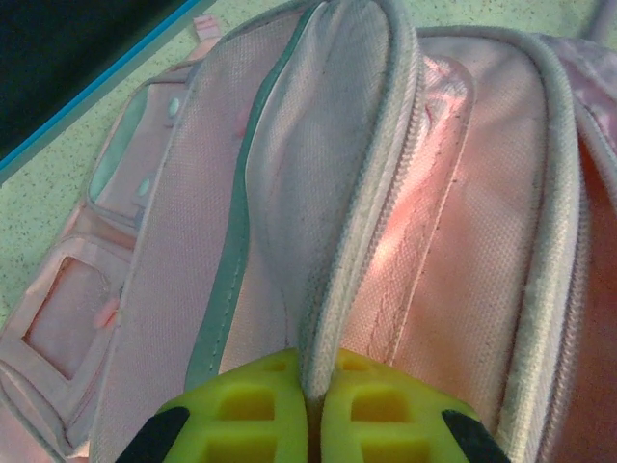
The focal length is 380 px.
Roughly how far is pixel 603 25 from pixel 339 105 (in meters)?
0.45

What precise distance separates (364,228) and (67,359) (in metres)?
0.29

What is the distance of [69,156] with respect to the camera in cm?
33.9

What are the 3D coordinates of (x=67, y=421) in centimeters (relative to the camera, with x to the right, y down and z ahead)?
(-16.8, 13.3, 25.9)

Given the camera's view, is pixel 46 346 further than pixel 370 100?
Yes

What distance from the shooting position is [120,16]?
0.41 meters

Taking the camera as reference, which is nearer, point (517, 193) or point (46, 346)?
point (517, 193)

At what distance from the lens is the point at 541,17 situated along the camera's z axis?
39.3cm

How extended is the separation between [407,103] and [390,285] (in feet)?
0.15

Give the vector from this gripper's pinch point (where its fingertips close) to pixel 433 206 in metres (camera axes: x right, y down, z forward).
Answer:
(0.032, -0.041, 0.007)

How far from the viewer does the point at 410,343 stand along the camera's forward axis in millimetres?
96

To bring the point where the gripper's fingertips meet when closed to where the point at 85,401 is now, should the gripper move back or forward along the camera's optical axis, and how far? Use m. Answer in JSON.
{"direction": "forward", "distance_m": 0.165}

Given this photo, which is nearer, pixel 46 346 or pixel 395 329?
pixel 395 329

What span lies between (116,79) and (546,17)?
473 mm

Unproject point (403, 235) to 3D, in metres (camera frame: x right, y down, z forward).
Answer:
(0.025, 0.001, 0.098)

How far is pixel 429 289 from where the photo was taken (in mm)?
97

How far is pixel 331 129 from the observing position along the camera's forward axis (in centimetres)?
9.1

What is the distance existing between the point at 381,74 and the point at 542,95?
4.6cm

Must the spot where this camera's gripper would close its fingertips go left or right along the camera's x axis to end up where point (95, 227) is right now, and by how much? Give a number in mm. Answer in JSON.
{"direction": "left", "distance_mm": 175}

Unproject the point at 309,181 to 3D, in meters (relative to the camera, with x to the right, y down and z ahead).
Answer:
(0.000, -0.012, 0.090)

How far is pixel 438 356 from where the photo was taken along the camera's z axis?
0.09 meters

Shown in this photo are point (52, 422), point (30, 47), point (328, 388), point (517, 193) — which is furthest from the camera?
point (30, 47)

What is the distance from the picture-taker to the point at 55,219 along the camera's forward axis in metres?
0.32

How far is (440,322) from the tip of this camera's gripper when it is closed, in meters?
0.03

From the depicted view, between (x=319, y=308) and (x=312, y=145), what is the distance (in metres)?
0.04

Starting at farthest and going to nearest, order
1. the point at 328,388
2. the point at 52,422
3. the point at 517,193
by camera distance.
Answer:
the point at 52,422, the point at 517,193, the point at 328,388

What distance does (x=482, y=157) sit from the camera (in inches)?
3.85
